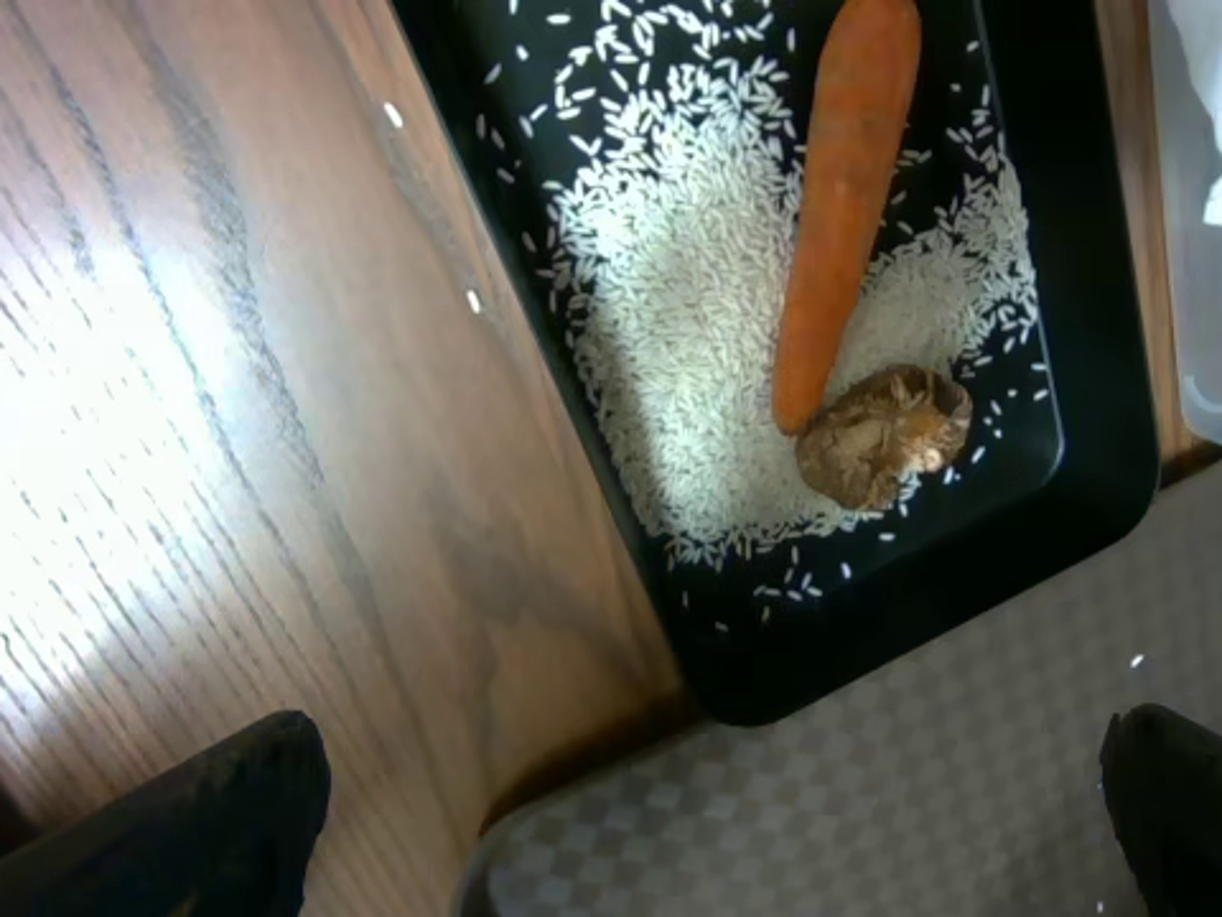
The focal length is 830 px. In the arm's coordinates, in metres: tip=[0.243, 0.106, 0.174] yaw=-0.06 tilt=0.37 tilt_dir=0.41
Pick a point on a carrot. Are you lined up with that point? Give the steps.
Carrot: at (874, 42)
Where the gripper would land: (526, 407)
Gap right in the image ≈ 0.100 m
Gap up in the image ≈ 0.107 m
Image right, in the arm's axes = (cos(yaw), sin(yaw)) = (cos(-0.06), sin(-0.06)) = (0.998, -0.060)
Image up, in the arm's axes = (-sin(yaw), cos(yaw)) = (0.060, 0.998)
Move = gap right * image right + gap up * image up = 0.100 * (0.998, -0.060) + 0.107 * (0.060, 0.998) = (0.106, 0.101) m
New position = tip + move = (0.243, 0.106) + (0.106, 0.101) = (0.349, 0.207) m
Length of the move = sqrt(0.106^2 + 0.101^2) = 0.146 m
Lined up (within 0.02 m)? 0.146 >= 0.02, so no
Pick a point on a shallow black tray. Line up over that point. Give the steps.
Shallow black tray: at (1050, 500)
Where the gripper would land: (526, 407)
Gap right in the image ≈ 0.200 m
Gap up in the image ≈ -0.048 m
Image right, in the arm's axes = (cos(yaw), sin(yaw)) = (cos(-0.06), sin(-0.06)) = (0.998, -0.060)
Image up, in the arm's axes = (-sin(yaw), cos(yaw)) = (0.060, 0.998)
Move = gap right * image right + gap up * image up = 0.200 * (0.998, -0.060) + (-0.048) * (0.060, 0.998) = (0.197, -0.060) m
New position = tip + move = (0.243, 0.106) + (0.197, -0.060) = (0.440, 0.046) m
Length of the move = sqrt(0.197^2 + (-0.060)^2) = 0.206 m
Lined up before the move (within 0.02 m)? 0.206 >= 0.02, so no
